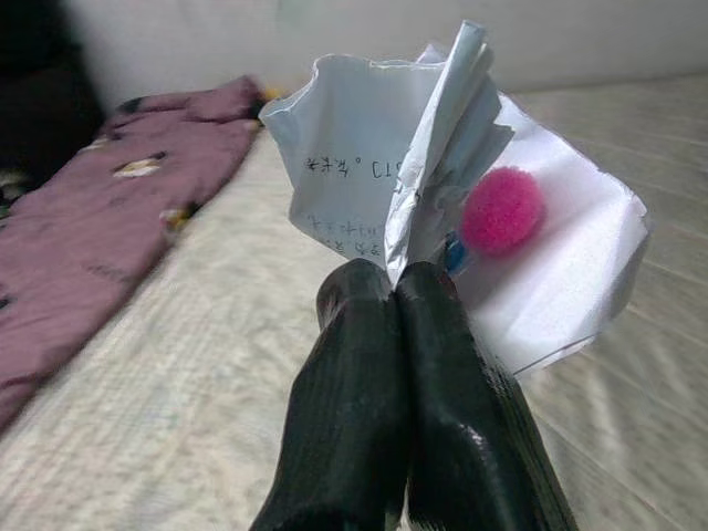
**Question:** Between the crumpled white paper located at column 365, row 155 and the point at column 73, row 456, which is at greater depth?
**Answer:** My answer is the point at column 73, row 456.

**Question:** Between the point at column 404, row 145 and the point at column 668, row 388, which is at greater depth?
**Answer:** My answer is the point at column 668, row 388.

**Question:** Between the point at column 690, row 128 and the point at column 585, row 92, which is at greater depth?
**Answer:** My answer is the point at column 585, row 92.

